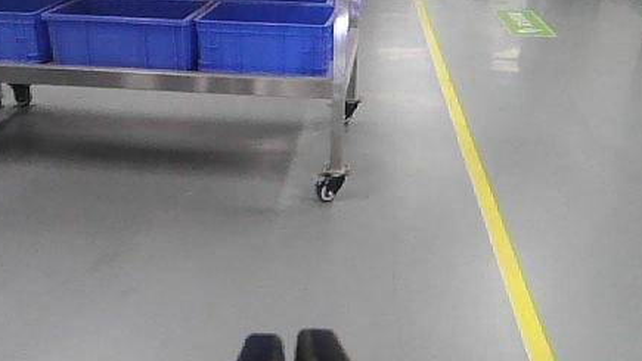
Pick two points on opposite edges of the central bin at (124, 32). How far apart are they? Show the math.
Actual size: about 43.7 cm
Endpoints: (48, 29), (194, 35)
Apparent size = sqrt((194 - 48)^2 + (35 - 29)^2) = 146 px
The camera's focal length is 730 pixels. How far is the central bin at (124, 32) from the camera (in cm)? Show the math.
Distance from the camera = focal length * actual size / apparent size = 730 * 43.7 / 146 = 218.5 cm
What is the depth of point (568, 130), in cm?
287.9
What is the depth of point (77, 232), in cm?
202.9
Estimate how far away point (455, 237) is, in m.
2.028
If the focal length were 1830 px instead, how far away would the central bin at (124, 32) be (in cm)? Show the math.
Distance from the camera = focal length * actual size / apparent size = 1830 * 43.7 / 146 = 547.7 cm
